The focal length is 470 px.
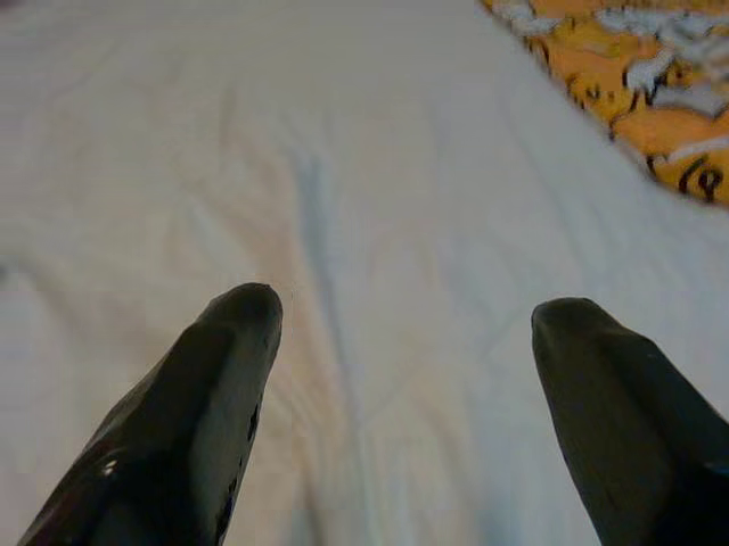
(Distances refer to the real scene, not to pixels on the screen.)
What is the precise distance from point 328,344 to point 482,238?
14.4cm

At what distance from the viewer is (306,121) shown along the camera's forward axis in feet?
1.502

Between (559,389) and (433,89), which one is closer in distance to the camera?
(559,389)

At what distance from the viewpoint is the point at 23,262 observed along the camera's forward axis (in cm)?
29.9

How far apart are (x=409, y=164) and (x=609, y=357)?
1.147 feet

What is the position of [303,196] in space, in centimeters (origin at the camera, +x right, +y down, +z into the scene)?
(-5.0, -6.0, 36.2)

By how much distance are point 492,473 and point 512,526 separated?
22 millimetres

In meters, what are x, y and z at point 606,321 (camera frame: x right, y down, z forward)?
(0.043, 0.009, 0.084)

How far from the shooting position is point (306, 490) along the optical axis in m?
0.202

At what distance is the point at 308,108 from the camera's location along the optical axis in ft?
1.566

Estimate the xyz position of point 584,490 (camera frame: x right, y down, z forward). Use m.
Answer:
(0.038, 0.038, 0.080)

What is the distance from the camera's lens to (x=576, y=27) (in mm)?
663

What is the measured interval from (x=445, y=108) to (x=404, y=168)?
13.2 centimetres

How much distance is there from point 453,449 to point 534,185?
250 mm

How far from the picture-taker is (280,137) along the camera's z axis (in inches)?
16.99

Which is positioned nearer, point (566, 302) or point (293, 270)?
point (566, 302)

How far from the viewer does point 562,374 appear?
89mm

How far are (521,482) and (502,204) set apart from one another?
0.721 feet

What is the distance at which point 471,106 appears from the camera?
492 mm

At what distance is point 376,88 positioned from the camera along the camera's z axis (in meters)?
0.521

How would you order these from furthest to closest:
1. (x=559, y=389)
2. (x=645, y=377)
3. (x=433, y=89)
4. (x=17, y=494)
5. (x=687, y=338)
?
(x=433, y=89) → (x=687, y=338) → (x=17, y=494) → (x=559, y=389) → (x=645, y=377)

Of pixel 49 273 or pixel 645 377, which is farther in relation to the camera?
pixel 49 273

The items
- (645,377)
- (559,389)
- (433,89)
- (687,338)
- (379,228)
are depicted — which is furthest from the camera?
(433,89)
